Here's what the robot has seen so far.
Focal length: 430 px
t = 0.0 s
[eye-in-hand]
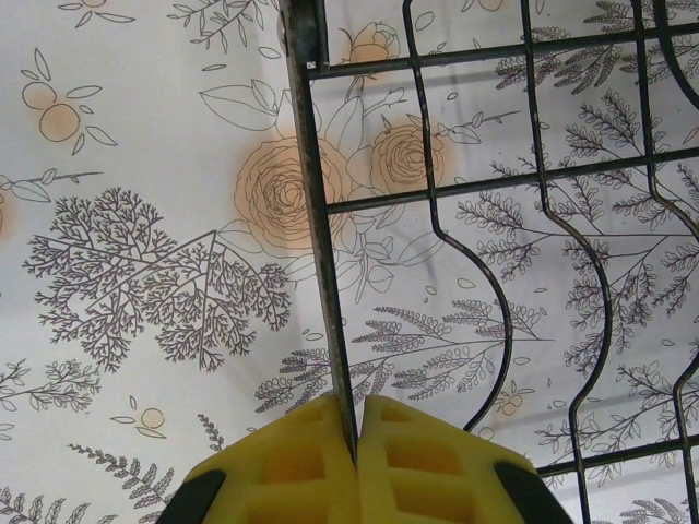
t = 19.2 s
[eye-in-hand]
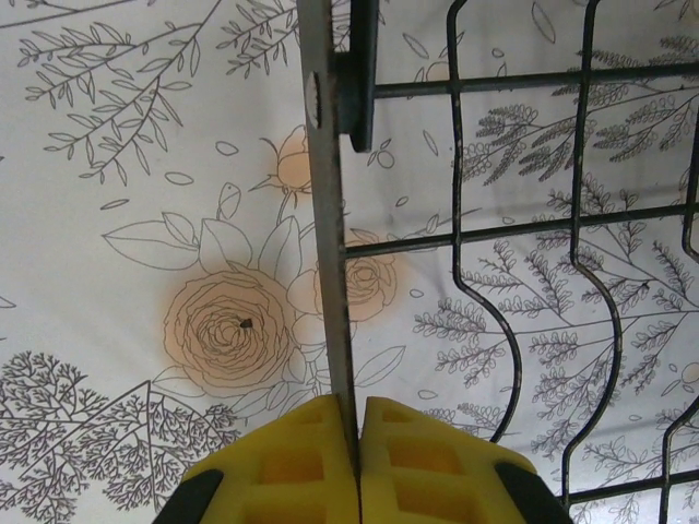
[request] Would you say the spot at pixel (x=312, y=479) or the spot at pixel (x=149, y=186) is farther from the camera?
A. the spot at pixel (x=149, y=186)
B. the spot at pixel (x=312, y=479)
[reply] A
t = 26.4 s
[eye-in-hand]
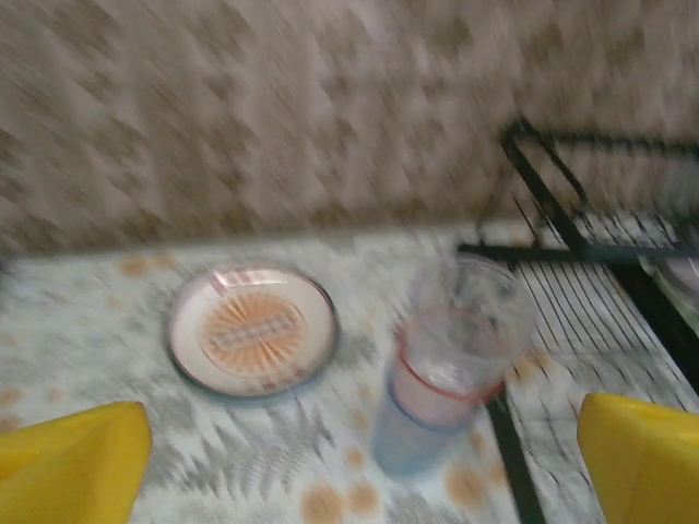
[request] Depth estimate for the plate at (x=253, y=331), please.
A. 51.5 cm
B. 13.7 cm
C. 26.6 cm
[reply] A
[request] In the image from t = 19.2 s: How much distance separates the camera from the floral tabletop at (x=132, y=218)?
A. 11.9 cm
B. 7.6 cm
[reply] A
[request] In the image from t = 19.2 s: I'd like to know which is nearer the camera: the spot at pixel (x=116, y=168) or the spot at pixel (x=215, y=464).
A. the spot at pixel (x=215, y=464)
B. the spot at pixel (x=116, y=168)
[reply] A
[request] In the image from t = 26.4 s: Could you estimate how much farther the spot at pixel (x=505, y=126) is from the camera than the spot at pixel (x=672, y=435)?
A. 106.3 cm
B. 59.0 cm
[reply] B
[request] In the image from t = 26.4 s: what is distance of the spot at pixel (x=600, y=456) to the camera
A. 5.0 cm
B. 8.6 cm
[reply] B
